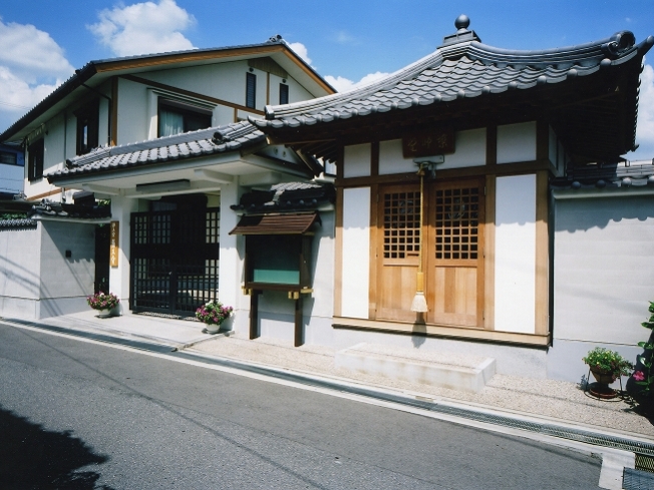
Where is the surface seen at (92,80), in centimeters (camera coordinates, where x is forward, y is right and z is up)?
(1504, -780, 548)

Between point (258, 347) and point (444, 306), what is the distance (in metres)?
4.07

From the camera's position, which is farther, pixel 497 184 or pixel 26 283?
pixel 26 283

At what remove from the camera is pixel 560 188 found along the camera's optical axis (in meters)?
6.90

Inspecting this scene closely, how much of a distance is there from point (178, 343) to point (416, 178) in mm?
6178

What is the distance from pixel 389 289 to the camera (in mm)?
8515

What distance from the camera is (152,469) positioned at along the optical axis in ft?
13.8

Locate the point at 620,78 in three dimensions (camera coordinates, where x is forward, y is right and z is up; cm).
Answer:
(582, 389, 220)

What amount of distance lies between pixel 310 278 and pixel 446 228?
3.24m

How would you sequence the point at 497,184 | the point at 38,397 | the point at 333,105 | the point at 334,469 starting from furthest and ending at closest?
1. the point at 333,105
2. the point at 497,184
3. the point at 38,397
4. the point at 334,469

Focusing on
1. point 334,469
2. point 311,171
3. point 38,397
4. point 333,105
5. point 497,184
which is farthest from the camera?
point 311,171

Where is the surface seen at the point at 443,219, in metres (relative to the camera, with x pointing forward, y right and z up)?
(8.02, 2.11, 0.45)

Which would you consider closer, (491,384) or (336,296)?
(491,384)

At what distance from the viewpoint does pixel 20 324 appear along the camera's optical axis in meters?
12.6

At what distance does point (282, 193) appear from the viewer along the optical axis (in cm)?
1025

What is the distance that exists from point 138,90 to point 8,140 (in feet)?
43.3

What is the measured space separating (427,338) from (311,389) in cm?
246

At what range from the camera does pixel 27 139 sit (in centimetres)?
2307

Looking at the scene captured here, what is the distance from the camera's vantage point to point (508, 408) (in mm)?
5937

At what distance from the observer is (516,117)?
7.31 metres

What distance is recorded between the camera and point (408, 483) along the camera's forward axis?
4012mm

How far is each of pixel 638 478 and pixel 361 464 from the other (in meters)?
2.68

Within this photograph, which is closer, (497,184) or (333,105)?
(497,184)
